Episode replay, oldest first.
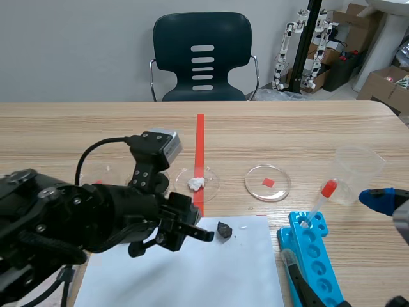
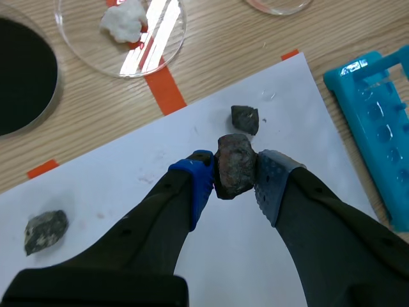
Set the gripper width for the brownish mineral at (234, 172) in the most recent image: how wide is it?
0.023 meters.

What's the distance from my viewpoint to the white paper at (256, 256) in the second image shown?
0.201 meters.

